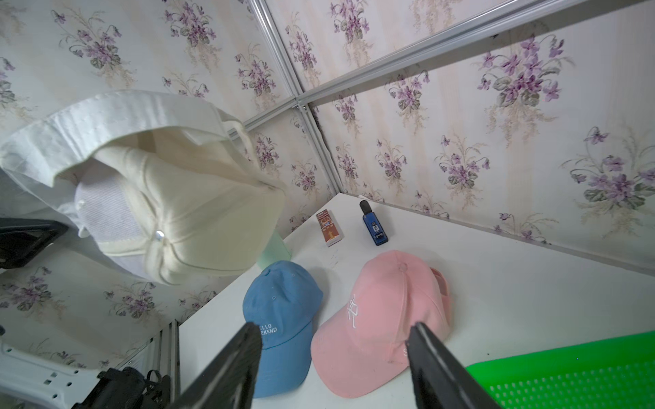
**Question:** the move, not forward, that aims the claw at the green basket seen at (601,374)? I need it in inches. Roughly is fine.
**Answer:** Right 11 inches; down 6 inches

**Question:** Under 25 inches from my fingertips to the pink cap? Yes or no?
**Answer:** Yes

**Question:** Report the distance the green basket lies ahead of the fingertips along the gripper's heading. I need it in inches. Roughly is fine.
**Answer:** Around 3 inches

